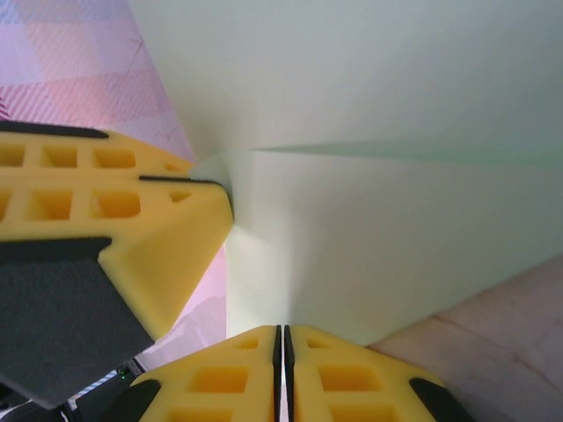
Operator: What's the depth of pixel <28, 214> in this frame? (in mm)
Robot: It's about 67 mm away.
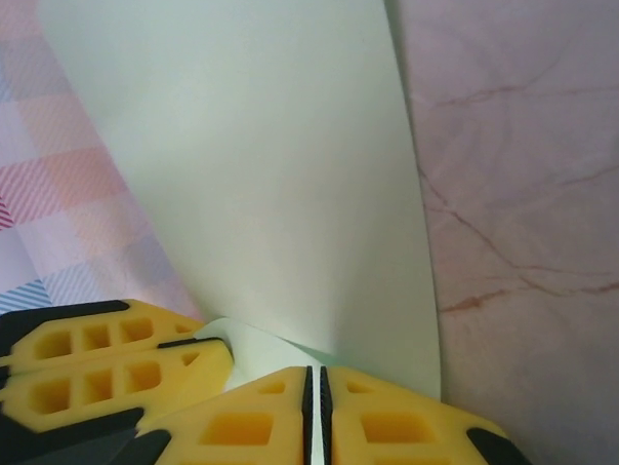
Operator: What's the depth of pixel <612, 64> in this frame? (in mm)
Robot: It's about 41 mm away.
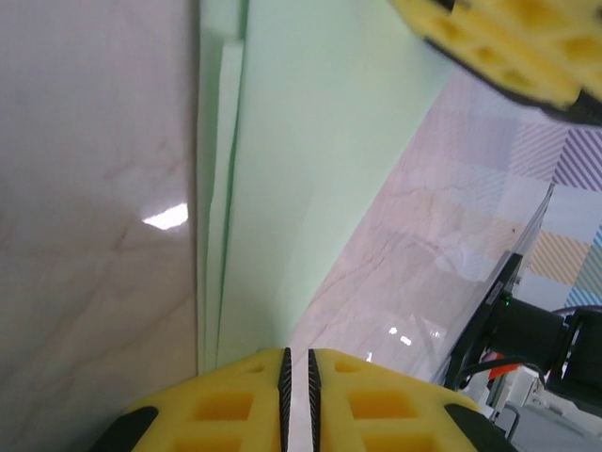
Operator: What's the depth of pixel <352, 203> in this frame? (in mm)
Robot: It's about 101 mm away.
